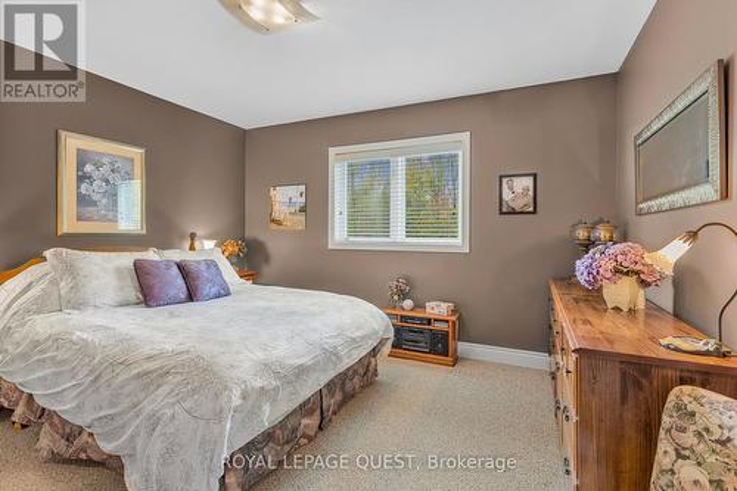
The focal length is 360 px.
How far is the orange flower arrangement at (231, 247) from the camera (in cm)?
430.9
